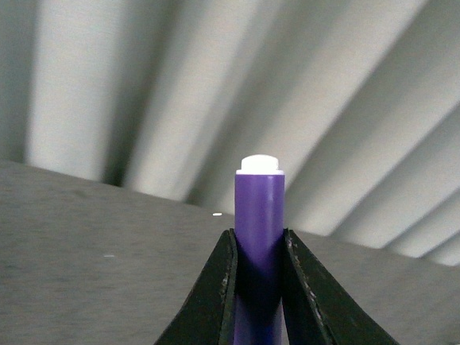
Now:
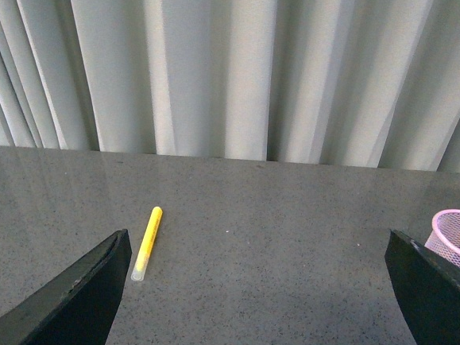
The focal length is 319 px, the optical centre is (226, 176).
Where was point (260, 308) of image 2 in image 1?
out of view
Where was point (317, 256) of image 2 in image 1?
out of view
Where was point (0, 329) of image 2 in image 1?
on the gripper
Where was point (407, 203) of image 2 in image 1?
hidden
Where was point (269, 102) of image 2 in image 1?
[117, 89]
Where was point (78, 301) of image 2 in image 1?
on the gripper
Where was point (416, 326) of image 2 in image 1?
on the gripper
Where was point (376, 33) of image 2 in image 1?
[316, 31]
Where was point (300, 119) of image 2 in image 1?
[165, 133]
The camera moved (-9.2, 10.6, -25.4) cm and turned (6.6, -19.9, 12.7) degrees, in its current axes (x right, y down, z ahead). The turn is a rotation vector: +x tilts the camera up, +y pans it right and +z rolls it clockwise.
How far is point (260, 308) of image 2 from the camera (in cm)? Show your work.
Match in image 1: out of view, so can't triangulate
Depth by eye: about 36.7 cm
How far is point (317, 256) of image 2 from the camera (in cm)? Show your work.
Match in image 1: out of view, so can't triangulate
Depth by eye: about 44.2 cm
